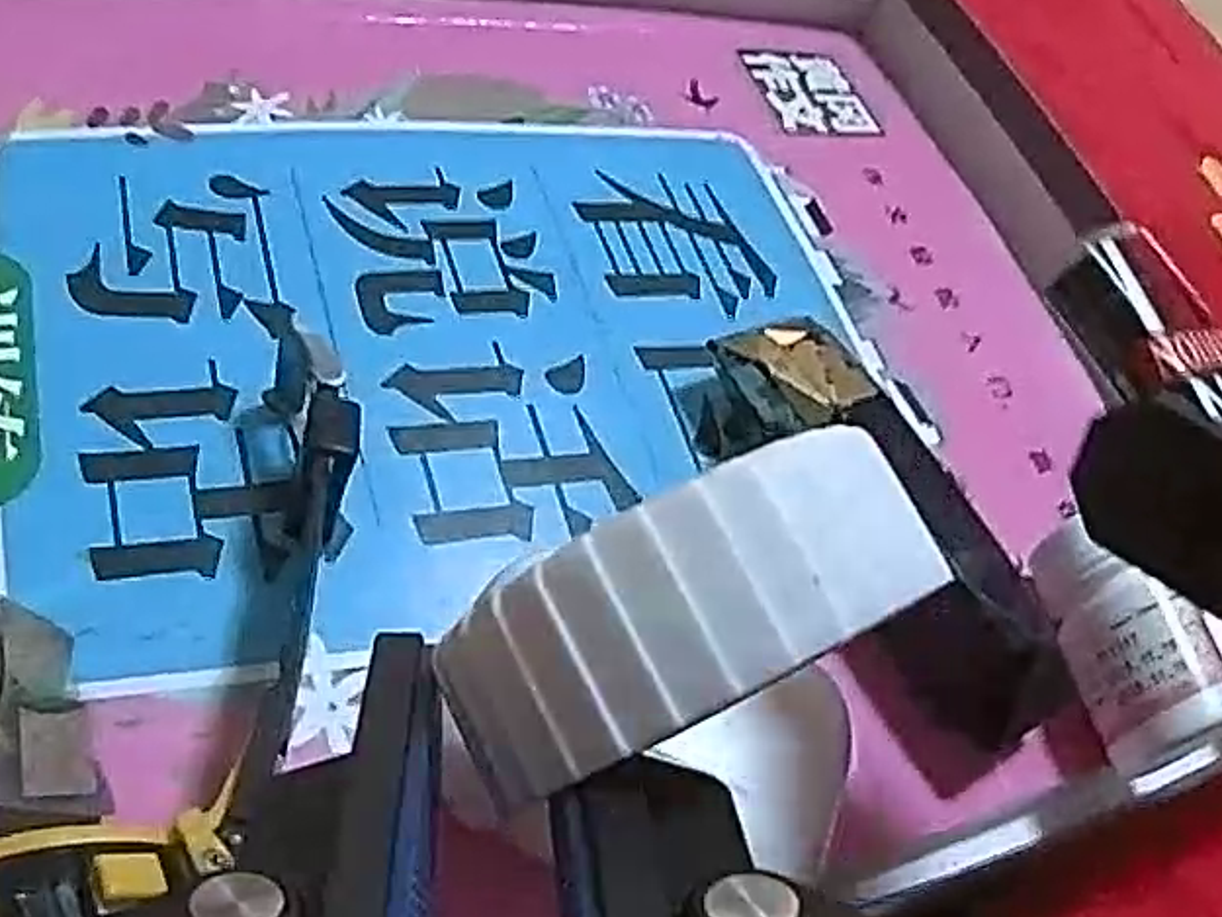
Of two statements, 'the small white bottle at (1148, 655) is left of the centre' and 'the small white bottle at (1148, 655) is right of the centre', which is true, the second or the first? the second
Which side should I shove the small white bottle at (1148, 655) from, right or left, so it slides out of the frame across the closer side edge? left
